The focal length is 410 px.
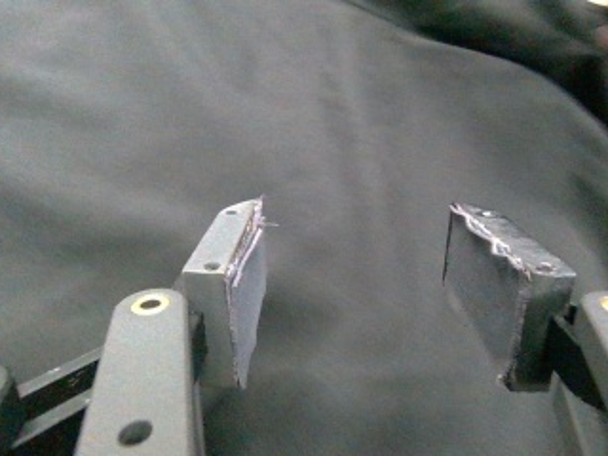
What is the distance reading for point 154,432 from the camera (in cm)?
4.7

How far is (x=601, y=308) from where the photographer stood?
64 millimetres

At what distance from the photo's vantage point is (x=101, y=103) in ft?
0.53

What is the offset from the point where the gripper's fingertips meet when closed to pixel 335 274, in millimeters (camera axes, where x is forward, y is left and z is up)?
(34, 2, -14)

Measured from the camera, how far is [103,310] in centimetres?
12.2

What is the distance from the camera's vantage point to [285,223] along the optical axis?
0.15 m

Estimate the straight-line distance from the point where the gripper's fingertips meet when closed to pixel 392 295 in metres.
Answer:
0.05

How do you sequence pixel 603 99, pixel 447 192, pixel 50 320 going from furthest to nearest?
pixel 603 99 → pixel 447 192 → pixel 50 320

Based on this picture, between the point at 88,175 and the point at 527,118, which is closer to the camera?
the point at 88,175

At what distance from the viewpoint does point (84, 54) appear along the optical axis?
17.2 cm

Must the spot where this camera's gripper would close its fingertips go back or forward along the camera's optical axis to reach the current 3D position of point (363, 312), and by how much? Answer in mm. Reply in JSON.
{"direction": "forward", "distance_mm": 29}

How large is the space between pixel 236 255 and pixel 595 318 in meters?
0.06

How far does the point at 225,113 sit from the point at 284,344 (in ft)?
0.32

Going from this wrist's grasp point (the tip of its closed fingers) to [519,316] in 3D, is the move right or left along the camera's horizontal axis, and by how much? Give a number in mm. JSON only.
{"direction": "right", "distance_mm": 25}

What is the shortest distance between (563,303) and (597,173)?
18.0 cm

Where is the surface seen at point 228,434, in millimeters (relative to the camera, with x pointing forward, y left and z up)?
(113, 20, -56)

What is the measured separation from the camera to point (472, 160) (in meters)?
0.20

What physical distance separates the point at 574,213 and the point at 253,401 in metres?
0.17

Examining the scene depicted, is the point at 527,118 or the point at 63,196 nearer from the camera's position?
the point at 63,196

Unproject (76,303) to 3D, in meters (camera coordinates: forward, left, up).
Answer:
(0.121, 0.066, -0.022)

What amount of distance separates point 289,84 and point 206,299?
5.64 inches

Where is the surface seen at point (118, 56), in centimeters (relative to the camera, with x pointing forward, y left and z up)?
(17.6, 7.8, 7.3)

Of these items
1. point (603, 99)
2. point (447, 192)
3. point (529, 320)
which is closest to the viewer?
point (529, 320)

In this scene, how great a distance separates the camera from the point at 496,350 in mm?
80

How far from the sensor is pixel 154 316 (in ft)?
0.22
